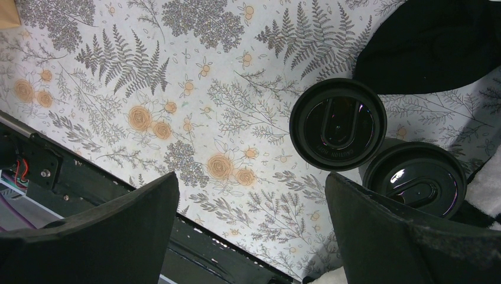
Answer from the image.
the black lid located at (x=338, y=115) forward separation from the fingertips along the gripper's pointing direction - 8.6 cm
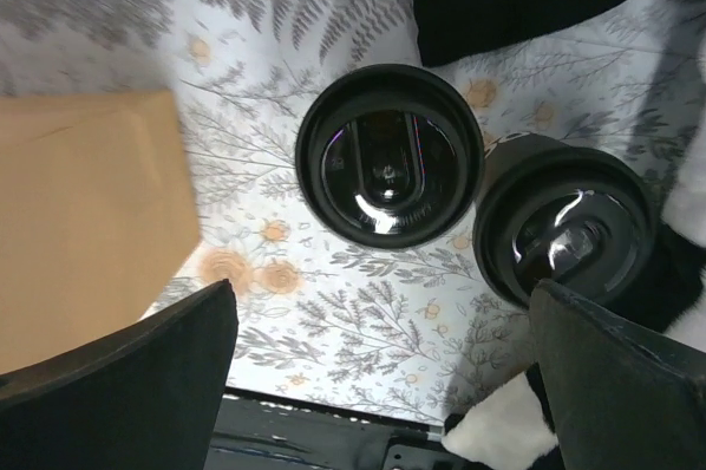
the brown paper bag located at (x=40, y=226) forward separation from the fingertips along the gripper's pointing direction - 5.2 cm
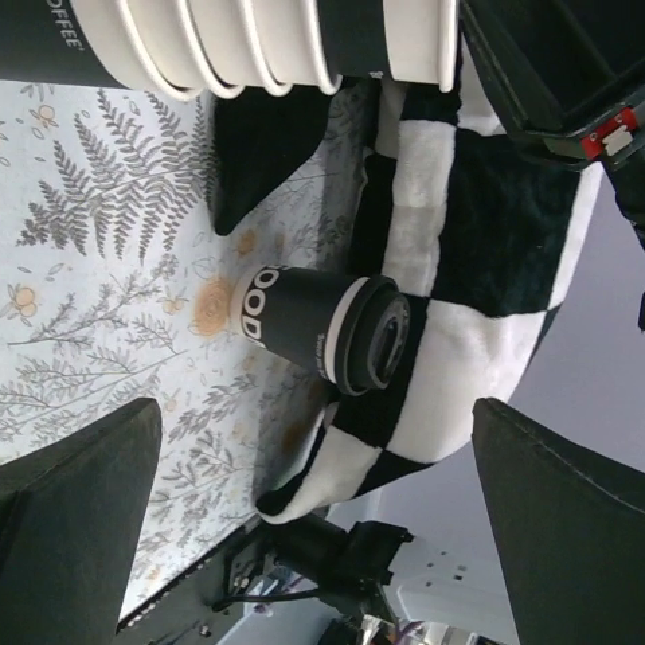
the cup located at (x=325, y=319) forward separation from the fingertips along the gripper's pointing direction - 17.9 cm
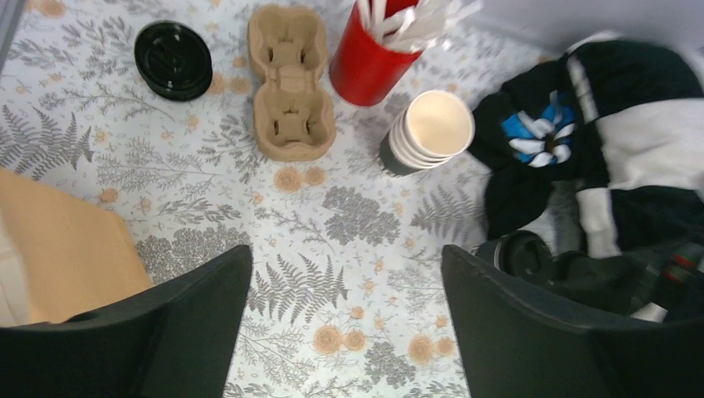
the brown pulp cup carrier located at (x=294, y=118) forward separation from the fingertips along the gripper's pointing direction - 34.1 cm
